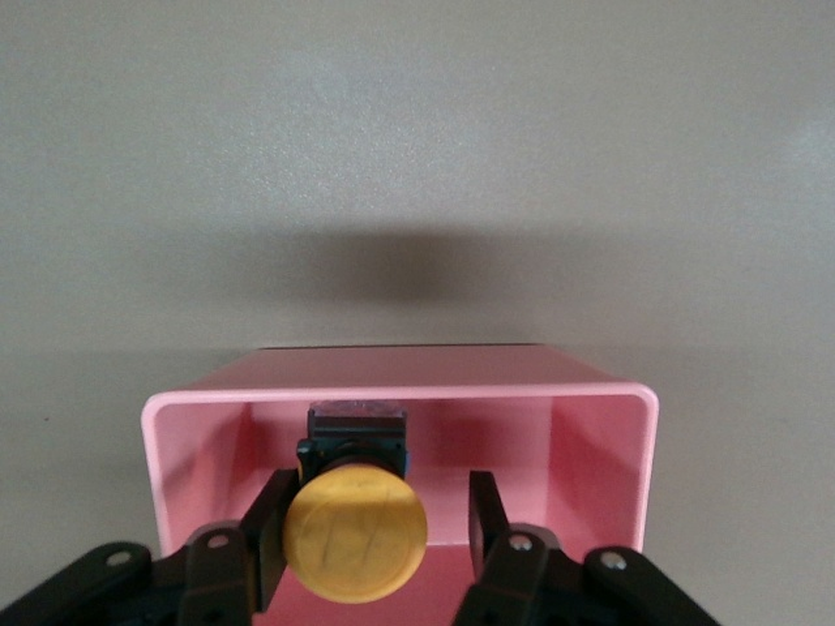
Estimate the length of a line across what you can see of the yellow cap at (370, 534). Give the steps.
Physical size ≈ 3.7 cm
Edges: (283, 534), (425, 534)
Apparent size = 425 - 283 = 142 px
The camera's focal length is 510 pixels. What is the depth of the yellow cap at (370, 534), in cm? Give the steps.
Distance from the camera = focal length × physical size / apparent size = 510 × 3.7 / 142 = 13.3 cm
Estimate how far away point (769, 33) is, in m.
0.19
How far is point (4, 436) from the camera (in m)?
0.21
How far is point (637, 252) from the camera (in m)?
0.21
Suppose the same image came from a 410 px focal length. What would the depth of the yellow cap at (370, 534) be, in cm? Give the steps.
Distance from the camera = focal length × physical size / apparent size = 410 × 3.7 / 142 = 10.7 cm
